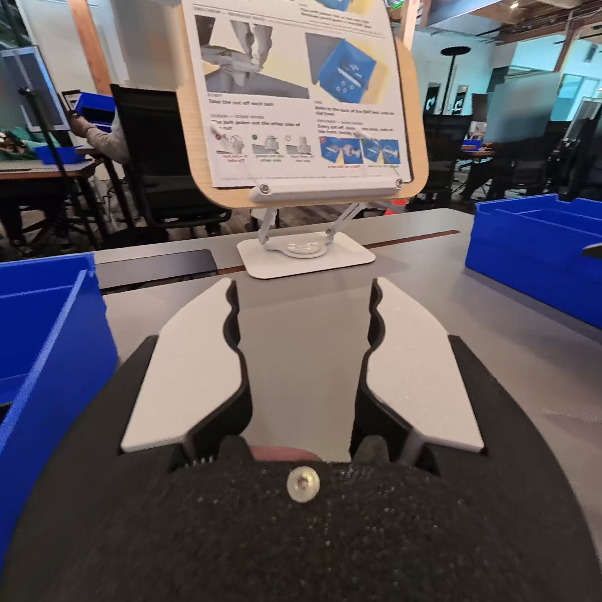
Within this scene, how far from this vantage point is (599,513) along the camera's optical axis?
0.161 metres

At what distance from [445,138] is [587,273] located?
272.3 cm

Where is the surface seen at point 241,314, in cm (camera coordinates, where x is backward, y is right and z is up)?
(-33.1, -7.3, -1.6)

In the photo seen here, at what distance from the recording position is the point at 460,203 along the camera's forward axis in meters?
3.663

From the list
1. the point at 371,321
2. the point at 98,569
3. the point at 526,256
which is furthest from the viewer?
the point at 526,256

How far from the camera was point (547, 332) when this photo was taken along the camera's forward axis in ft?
1.002

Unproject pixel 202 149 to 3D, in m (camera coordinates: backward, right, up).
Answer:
(-0.308, -0.113, 0.174)

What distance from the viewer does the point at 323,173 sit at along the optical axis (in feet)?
1.151

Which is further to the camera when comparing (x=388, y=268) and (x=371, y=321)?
(x=388, y=268)

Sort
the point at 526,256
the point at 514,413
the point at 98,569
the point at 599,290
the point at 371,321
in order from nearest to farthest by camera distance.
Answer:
1. the point at 98,569
2. the point at 514,413
3. the point at 371,321
4. the point at 599,290
5. the point at 526,256

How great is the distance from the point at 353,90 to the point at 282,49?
10.3cm

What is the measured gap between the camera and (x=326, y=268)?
0.431m

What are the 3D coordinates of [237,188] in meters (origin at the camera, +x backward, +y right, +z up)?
(-0.321, -0.076, 0.136)

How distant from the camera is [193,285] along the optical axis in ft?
1.282

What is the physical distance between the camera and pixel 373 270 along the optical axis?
43.6 cm

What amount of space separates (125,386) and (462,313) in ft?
1.194

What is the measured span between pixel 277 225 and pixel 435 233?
1544mm

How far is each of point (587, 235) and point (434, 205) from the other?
3.426 meters

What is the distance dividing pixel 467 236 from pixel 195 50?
569mm

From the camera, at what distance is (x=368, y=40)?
0.368 m

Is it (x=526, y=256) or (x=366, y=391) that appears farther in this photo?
(x=526, y=256)

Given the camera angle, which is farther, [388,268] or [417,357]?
[388,268]

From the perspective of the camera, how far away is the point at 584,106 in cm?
203.0
